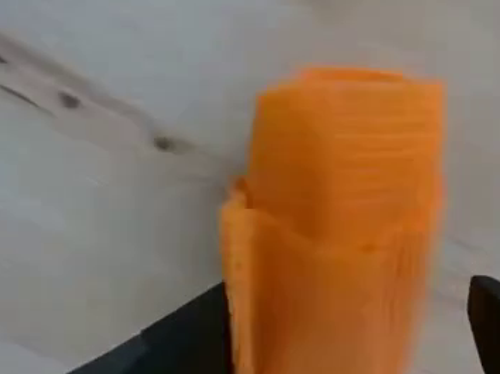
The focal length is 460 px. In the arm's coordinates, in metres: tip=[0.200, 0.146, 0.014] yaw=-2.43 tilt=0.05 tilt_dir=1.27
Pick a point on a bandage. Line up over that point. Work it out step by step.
Bandage: at (334, 256)
Spot straight below the gripper: (364, 294)
Offset right in the image ~ -0.008 m
Offset up in the image ~ 0.016 m
Image right, in the arm's axes = (cos(yaw), sin(yaw)) = (cos(-2.43), sin(-2.43)) = (-0.757, -0.653)
Image up, in the arm's axes = (-sin(yaw), cos(yaw)) = (0.653, -0.757)
Move = offset right * image right + offset up * image up = -0.008 * (-0.757, -0.653) + 0.016 * (0.653, -0.757) = (0.017, -0.007) m
Goal = tip + move = (0.200, 0.146) + (0.017, -0.007) = (0.217, 0.139) m
Length of the move = sqrt(0.017**2 + (-0.007)**2) = 0.018 m
Lined up to begin with (within 0.02 m)? 0.018 < 0.02, so yes
